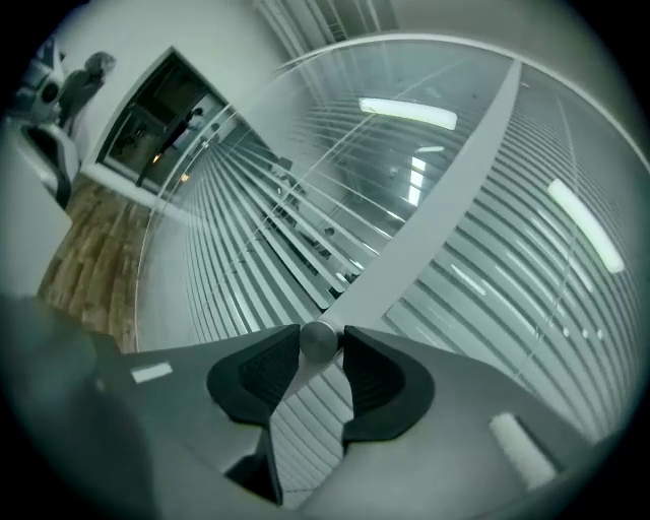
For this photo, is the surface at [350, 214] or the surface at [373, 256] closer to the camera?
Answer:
The surface at [373, 256]
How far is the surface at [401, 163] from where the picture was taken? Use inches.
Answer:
6 inches
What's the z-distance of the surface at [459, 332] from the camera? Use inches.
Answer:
3 inches
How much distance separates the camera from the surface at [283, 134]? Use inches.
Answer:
12 inches
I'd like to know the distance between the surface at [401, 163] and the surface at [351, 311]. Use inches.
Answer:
7 inches
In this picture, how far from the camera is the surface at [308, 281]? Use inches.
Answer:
7 inches
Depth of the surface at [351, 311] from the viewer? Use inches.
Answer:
4 inches
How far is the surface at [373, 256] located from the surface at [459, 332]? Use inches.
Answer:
4 inches
